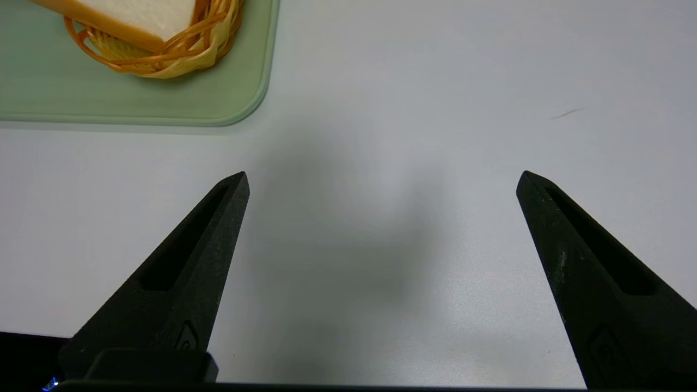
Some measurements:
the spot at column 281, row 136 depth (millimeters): 235
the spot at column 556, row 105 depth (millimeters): 222
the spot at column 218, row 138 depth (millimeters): 239
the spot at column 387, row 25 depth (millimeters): 244
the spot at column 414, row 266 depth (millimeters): 210
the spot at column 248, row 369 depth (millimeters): 207
